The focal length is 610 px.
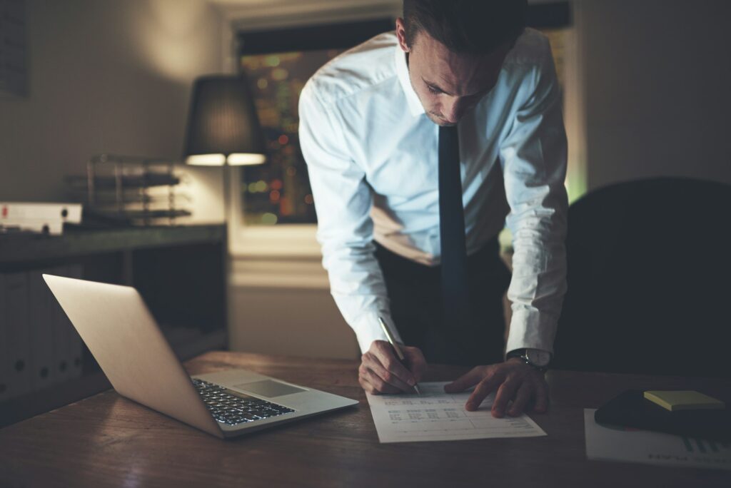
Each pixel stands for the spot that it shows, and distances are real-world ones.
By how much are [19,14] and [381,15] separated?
5.77 feet

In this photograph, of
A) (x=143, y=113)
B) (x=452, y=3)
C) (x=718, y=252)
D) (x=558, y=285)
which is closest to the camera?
(x=452, y=3)

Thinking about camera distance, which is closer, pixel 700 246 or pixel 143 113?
pixel 700 246

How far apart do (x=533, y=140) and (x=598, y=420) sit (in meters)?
0.69

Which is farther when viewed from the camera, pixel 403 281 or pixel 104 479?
pixel 403 281

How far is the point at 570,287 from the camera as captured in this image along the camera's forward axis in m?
1.60

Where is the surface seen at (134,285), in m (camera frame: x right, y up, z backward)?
(-0.87, -0.16, -2.32)

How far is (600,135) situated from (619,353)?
158 cm

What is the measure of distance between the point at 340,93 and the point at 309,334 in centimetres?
216

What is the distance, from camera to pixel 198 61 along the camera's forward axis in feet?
10.9

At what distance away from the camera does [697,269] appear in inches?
60.4

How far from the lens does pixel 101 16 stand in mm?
2586

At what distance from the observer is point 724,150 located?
8.99 ft

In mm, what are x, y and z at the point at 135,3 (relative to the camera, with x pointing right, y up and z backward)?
(-1057, 1107, -2830)

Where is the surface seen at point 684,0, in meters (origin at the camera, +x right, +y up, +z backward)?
(1.43, 1.09, -2.74)

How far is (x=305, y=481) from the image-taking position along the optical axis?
2.10ft

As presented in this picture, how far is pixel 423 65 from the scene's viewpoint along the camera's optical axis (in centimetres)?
107

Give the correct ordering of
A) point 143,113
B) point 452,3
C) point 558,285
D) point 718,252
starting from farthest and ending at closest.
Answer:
point 143,113
point 718,252
point 558,285
point 452,3

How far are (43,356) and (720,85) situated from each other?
288 cm

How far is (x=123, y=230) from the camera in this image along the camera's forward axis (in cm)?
204

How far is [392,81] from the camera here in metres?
1.33

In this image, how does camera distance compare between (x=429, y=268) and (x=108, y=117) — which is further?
(x=108, y=117)

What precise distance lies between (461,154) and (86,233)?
116 centimetres
